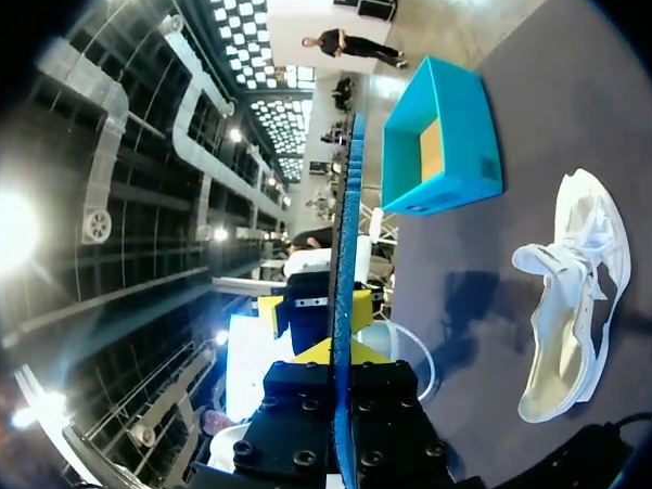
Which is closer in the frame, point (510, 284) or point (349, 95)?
point (510, 284)

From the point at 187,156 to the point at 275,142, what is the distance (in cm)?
337.1

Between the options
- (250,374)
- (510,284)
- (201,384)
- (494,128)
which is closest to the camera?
(510,284)

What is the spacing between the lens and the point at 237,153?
7016 mm

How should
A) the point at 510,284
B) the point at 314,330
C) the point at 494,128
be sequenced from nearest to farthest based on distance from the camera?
the point at 314,330, the point at 510,284, the point at 494,128

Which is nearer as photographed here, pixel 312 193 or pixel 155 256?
pixel 155 256

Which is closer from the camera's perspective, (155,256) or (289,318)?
(289,318)

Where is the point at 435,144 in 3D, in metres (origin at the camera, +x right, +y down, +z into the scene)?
(0.319, -0.302, 0.577)

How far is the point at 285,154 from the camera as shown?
738.2 cm

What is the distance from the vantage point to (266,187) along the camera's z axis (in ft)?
24.903

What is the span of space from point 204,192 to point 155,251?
2327mm

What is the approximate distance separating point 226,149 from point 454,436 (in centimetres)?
784.0

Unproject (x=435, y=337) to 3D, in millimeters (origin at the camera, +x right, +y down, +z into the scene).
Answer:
(290, 248, 522)

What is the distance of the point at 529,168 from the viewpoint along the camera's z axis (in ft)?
0.808

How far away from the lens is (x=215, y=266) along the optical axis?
6.655 meters

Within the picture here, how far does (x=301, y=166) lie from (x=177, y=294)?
5451mm

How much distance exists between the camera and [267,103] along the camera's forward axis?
20.924 feet

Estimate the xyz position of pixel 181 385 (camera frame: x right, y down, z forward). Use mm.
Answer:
(-4034, 3729, 4408)

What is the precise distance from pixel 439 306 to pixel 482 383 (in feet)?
0.817

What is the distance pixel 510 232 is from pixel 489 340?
0.206 meters

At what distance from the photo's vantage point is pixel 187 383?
4647 millimetres

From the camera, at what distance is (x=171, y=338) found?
4545mm

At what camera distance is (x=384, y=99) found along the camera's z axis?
3.554 metres
